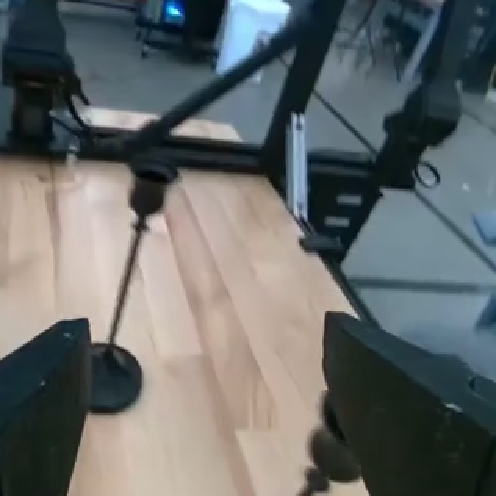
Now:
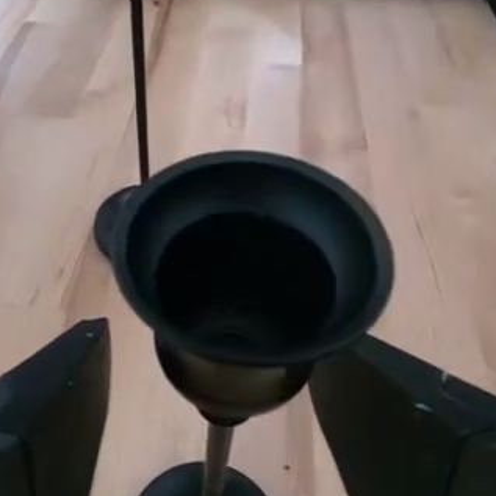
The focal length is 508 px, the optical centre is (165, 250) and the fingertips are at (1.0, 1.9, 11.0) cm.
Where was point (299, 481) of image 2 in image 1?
out of view
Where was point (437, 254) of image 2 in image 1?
[292, 370]
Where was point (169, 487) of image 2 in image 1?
out of view
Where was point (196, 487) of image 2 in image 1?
out of view
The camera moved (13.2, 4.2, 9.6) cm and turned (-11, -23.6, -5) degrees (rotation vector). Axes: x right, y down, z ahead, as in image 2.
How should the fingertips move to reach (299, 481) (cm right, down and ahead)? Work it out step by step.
In image 1: out of view, so can't triangulate
Depth by eye ≈ 23.4 cm
Right of the camera = (x − centre x) × depth / focal length = (299 − 165) × 23.4 / 508 = 6.2 cm
Down from the camera = (y − centre y) × depth / focal length = (481 − 250) × 23.4 / 508 = 10.6 cm
Offset = (right, down, depth) − fingertips = (6.2, 10.6, 23.4) − (1.0, 1.9, 11.0) = (5.2, 8.7, 12.4) cm
Between the fingers? no
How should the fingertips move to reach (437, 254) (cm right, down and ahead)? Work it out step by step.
In image 1: (292, 370)
Lens distortion: small
Corrected for the turn = (292, 370) rotated by (11, 23.6, 5) degrees = (538, 306)
Shift in x = 538 − 437 = 101 px
Pixels from centre = 538 − 165 = 373 px
Depth = (focal length × move right − pixels from centre × move ahead) / shift = (508 × 13.2 − 373 × 9.6) / 101 = (6705.6 − 3580.8) / 101 = 3124.8 / 101 = 30.9 cm
Right of the camera = (x − centre x) × depth / focal length = (437 − 165) × 30.9 / 508 = 16.5 cm
Down from the camera = (y − centre y) × depth / focal length = (254 − 250) × 30.9 / 508 = 0.2 cm
Offset = (right, down, depth) − fingertips = (16.5, 0.2, 30.9) − (1.0, 1.9, 11.0) = (15.5, -1.7, 19.9) cm
Between the fingers? no
